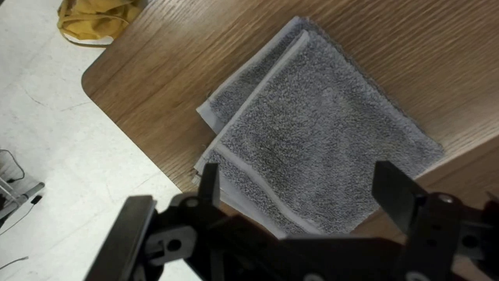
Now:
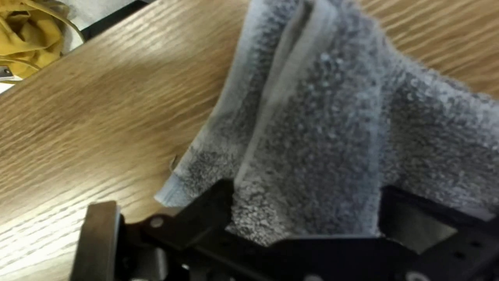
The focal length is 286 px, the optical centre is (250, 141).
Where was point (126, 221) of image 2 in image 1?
on the gripper
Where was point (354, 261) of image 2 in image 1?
on the gripper
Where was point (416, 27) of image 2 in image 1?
out of view
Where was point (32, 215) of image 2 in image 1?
out of view
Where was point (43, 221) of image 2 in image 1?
out of view
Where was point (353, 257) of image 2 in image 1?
on the gripper
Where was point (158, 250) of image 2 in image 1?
on the gripper
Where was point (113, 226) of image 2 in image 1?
on the gripper
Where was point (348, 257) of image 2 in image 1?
on the gripper
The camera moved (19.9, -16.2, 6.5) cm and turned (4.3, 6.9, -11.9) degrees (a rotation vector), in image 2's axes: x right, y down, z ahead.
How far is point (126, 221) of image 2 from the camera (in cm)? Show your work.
Match in image 1: it moves with the camera, so can't triangulate
Estimated depth ~ 10.1 cm
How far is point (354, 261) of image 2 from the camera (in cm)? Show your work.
Match in image 1: it moves with the camera, so can't triangulate
Estimated depth ~ 8.5 cm
